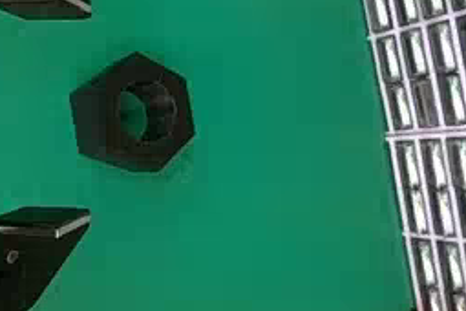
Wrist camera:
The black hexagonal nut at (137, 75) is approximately 9.2 centimeters in width.
